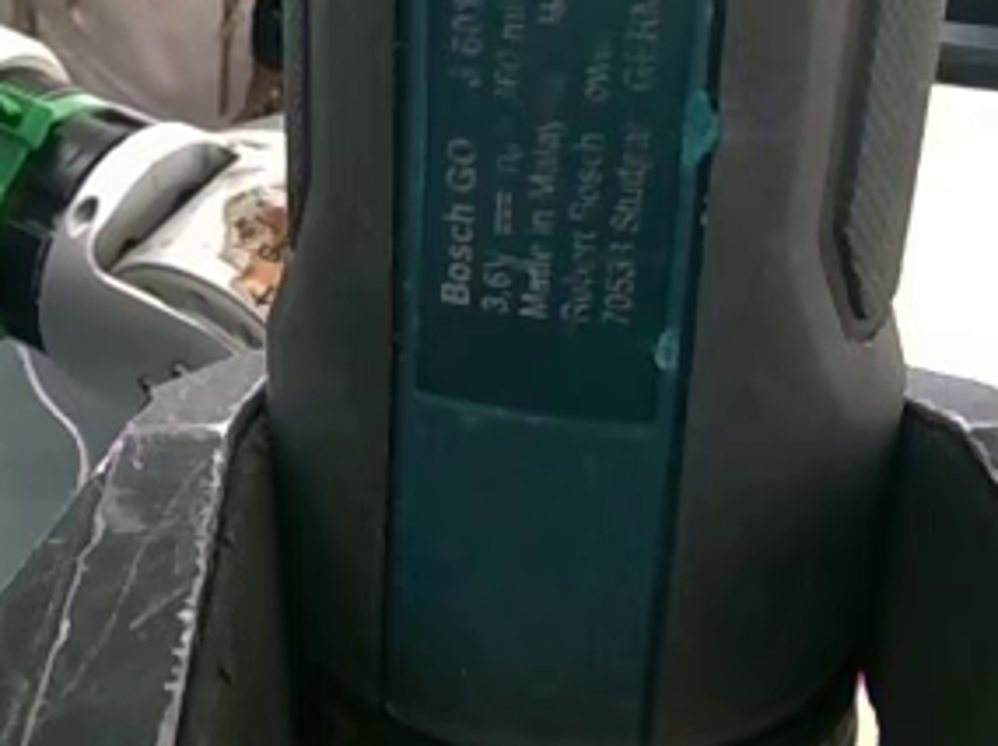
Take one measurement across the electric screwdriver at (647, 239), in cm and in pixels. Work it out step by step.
Physical span: about 3.1 cm
Endpoints: (300, 234), (903, 243)
Span in pixels = sqrt((903 - 300)^2 + (243 - 234)^2) = 603 px
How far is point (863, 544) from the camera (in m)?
0.079
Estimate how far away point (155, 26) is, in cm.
125.4
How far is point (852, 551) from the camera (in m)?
0.079
